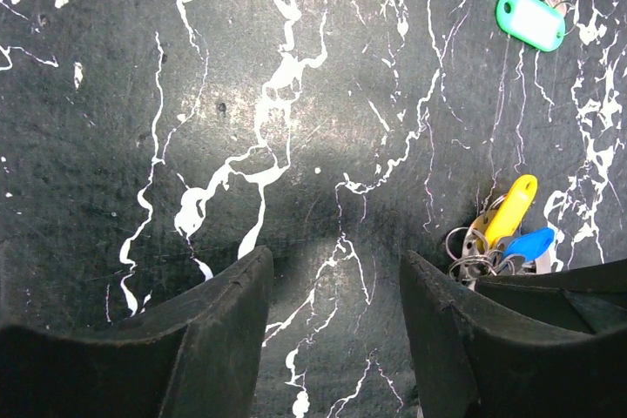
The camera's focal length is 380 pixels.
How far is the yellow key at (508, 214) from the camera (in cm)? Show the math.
Real size ~ 4.4 cm
Opposite edges: (491, 245), (532, 176)
Size in the image = sqrt((532 - 491)**2 + (245 - 176)**2) = 80 px
Depth = focal length * real size / size in the image = 380 * 4.4 / 80 = 20.9 cm
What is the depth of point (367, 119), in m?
0.181
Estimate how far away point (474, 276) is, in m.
0.214
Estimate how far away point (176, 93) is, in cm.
14.8
